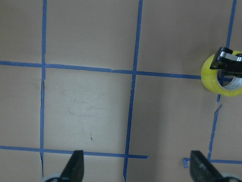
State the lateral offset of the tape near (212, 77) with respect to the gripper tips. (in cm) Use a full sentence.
The horizontal offset in the image from the tool tip to the tape near (212, 77) is 20.4 cm right.
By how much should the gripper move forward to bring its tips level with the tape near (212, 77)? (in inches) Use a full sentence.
The gripper's remaining advance to be level with the tape near (212, 77) is 10.8 in.
